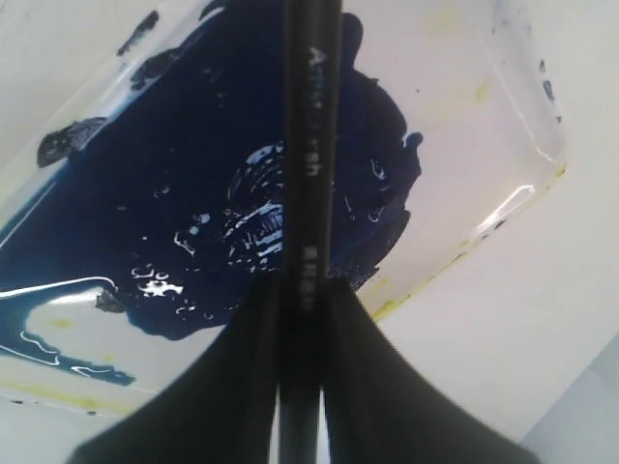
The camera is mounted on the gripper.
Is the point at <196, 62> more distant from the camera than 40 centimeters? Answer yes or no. no
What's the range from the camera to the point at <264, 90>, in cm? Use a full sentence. In this image, the depth of the point at <264, 90> is roughly 16.8 centimeters.
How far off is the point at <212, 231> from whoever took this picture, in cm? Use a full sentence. From where the picture was taken, the point at <212, 231> is about 19.6 centimeters away.
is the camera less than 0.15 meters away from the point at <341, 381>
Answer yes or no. yes
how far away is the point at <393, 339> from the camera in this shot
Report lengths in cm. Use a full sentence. The range from the camera to the point at <393, 339> is 29.7 centimeters.
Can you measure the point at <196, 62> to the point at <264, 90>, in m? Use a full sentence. The segment joining the point at <196, 62> and the point at <264, 90> has a length of 0.025 meters.
